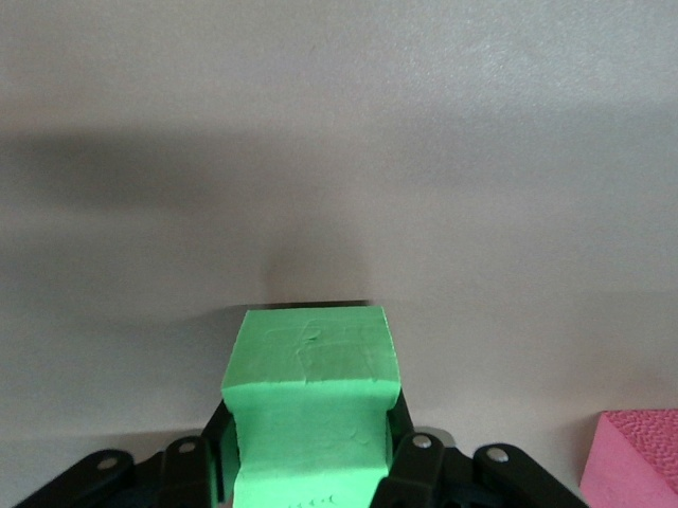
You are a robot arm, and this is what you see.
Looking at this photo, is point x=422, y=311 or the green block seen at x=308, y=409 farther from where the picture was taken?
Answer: point x=422, y=311
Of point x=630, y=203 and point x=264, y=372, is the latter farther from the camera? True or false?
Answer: false
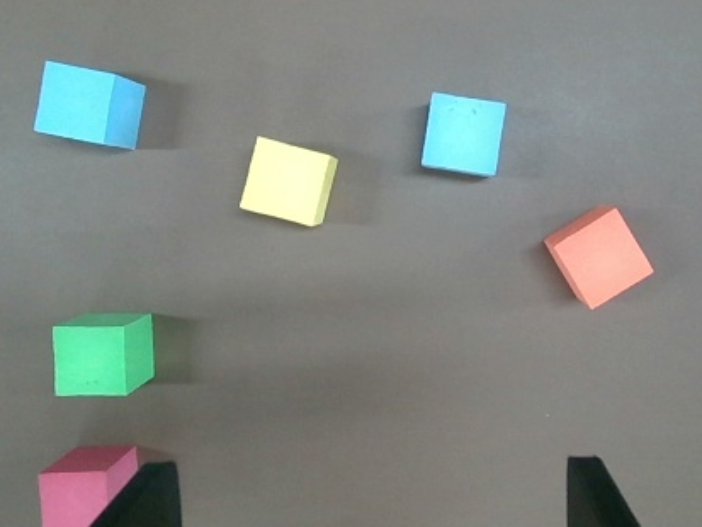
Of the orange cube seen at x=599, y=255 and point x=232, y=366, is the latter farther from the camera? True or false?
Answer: true
